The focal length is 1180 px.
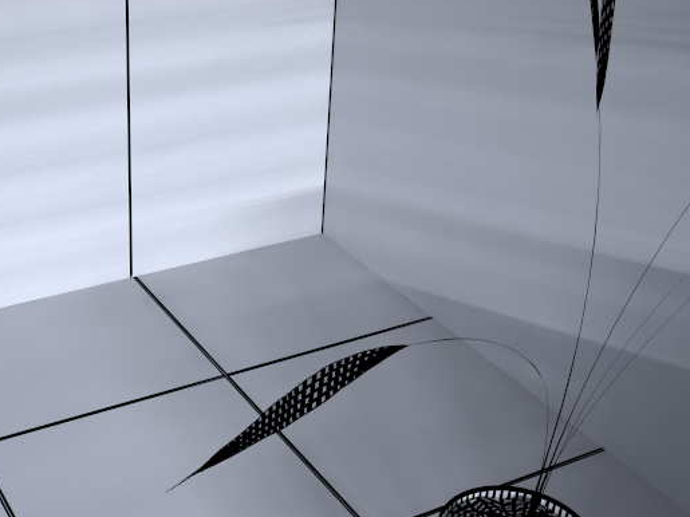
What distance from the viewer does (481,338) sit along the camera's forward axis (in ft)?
9.56

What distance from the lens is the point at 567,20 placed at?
2432 millimetres

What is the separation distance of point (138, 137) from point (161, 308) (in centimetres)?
44

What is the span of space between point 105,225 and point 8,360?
1.51 feet

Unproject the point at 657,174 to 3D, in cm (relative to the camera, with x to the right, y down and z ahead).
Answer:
(59, -16, 233)

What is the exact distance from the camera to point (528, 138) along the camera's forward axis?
2.61 meters

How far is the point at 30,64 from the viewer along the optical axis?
8.92ft

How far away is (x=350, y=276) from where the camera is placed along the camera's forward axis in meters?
3.23

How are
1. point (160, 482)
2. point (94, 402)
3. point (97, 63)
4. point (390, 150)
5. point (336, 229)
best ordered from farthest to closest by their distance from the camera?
point (336, 229), point (390, 150), point (97, 63), point (94, 402), point (160, 482)

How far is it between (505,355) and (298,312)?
0.54 metres

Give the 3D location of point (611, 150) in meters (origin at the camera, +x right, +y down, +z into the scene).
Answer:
(0.53, -0.22, 2.41)

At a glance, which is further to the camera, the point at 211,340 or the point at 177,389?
the point at 211,340

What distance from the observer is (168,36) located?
114 inches

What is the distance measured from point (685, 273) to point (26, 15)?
1536mm

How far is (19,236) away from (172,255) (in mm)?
452

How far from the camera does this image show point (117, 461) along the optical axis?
2.46m

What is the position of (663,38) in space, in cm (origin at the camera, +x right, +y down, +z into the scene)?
(59, -41, 224)

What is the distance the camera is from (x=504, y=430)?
267 centimetres

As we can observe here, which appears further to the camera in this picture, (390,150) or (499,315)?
(390,150)

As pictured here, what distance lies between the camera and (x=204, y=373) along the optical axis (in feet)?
9.10

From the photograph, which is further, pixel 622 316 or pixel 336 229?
pixel 336 229

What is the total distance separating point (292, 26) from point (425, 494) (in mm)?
1292

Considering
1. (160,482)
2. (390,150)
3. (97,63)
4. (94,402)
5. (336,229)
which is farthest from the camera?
(336,229)
